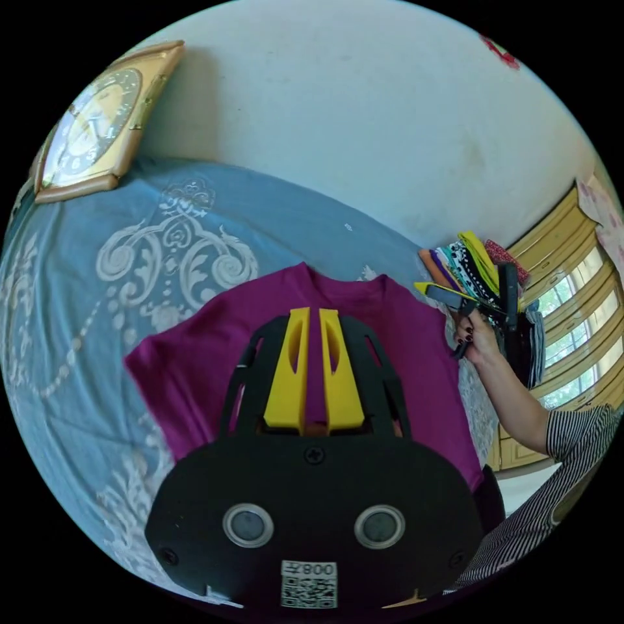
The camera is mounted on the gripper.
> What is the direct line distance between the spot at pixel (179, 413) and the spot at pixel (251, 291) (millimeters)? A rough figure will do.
About 197 millimetres.
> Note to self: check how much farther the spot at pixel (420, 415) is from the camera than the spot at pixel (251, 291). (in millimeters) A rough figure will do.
About 83 millimetres.
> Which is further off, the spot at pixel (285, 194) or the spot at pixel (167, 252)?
The spot at pixel (285, 194).
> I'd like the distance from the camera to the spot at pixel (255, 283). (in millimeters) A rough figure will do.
About 283 millimetres.
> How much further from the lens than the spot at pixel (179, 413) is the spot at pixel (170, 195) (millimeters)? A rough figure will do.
About 110 millimetres.
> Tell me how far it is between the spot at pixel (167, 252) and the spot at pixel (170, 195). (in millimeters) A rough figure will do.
About 175 millimetres.
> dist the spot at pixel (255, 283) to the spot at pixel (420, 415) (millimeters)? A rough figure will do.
About 460 millimetres.
